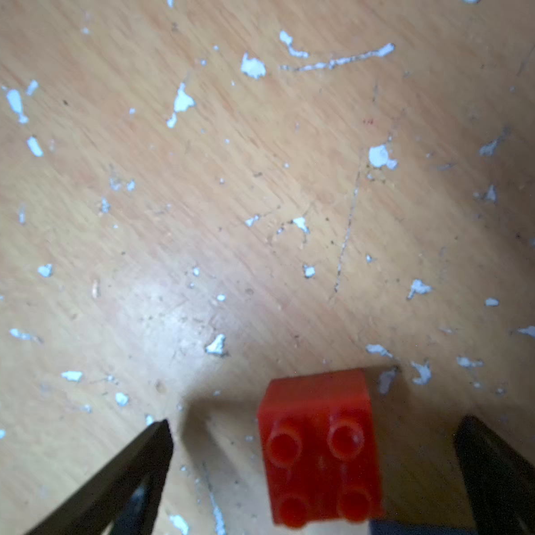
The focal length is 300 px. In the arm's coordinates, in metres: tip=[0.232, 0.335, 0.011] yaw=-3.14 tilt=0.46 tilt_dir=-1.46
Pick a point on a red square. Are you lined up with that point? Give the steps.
Red square: pixel (320, 452)
Where the gripper would land: (307, 435)
Gap right in the picture ≈ 0.004 m
Gap up in the picture ≈ 0.004 m
Picture right, in the arm's axes = (cos(yaw), sin(yaw)) = (cos(-3.14), sin(-3.14)) = (-1.000, -0.002)
Picture up, in the arm's axes = (-sin(yaw), cos(yaw)) = (0.002, -1.000)
Move = gap right × picture right + gap up × picture up = 0.004 × (-1.000, -0.002) + 0.004 × (0.002, -1.000) = (-0.004, -0.004) m
Target = tip + move = (0.232, 0.335) + (-0.004, -0.004) = (0.228, 0.331) m
Distance to move = √((-0.004)² + (-0.004)²) = 0.006 m
Lined up (within 0.02 m)? 0.006 < 0.02, so yes
